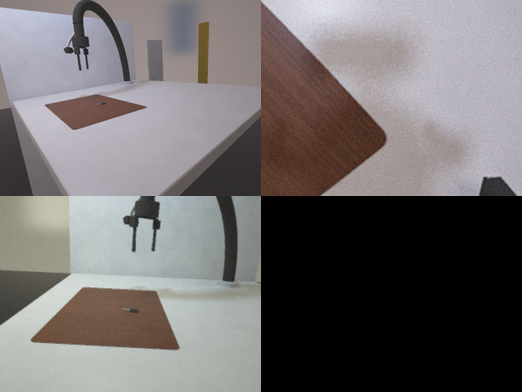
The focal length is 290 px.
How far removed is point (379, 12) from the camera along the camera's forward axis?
22.0 cm

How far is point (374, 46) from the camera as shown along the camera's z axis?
0.226 m

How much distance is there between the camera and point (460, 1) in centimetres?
22.9

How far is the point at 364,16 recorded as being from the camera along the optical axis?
0.719 feet

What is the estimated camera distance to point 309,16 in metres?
0.212

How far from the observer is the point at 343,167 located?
9.70 inches

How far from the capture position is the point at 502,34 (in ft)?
0.793

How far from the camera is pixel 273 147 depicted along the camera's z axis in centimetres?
23.1
